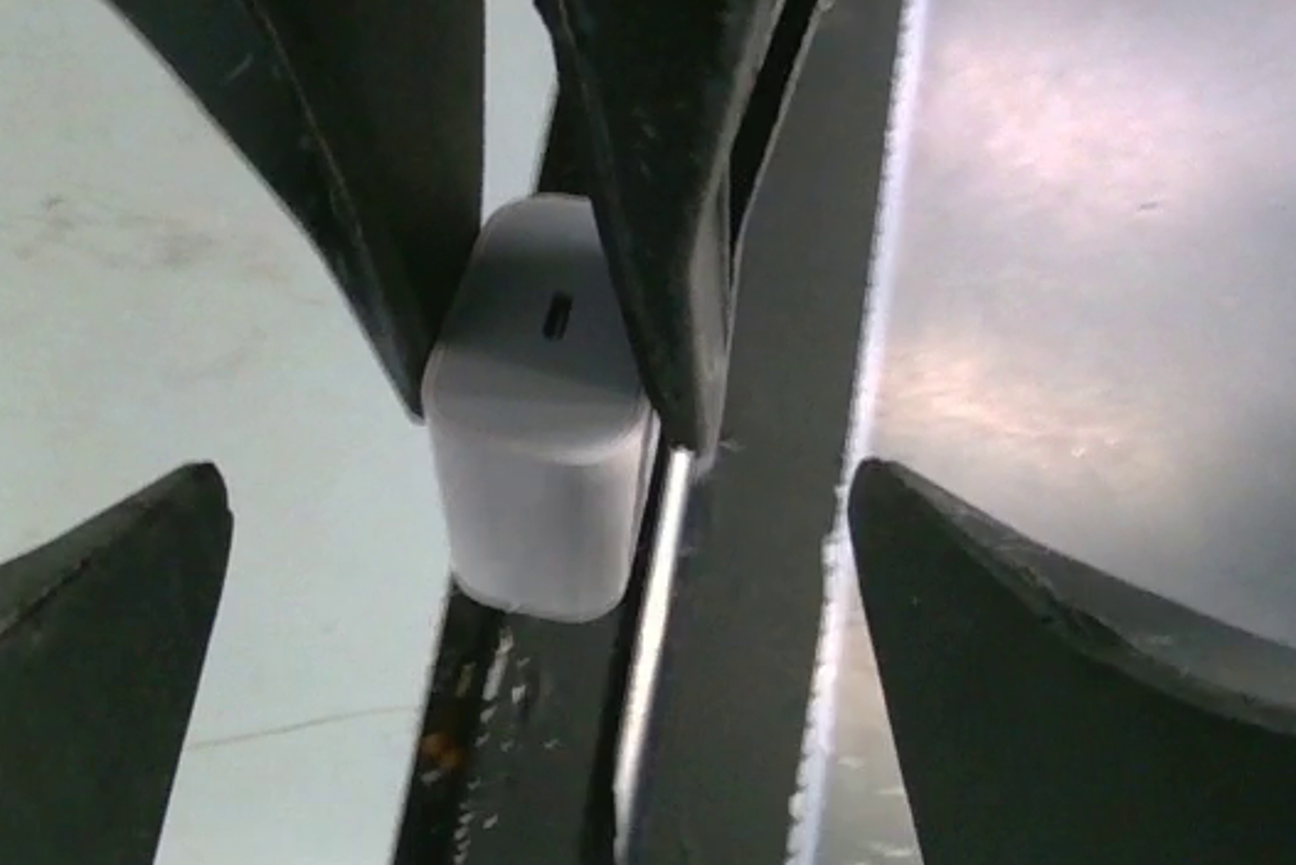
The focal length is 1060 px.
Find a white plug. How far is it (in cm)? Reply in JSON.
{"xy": [538, 410], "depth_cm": 12.2}
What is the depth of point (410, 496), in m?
0.342
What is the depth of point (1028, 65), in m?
0.464
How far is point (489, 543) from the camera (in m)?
0.141
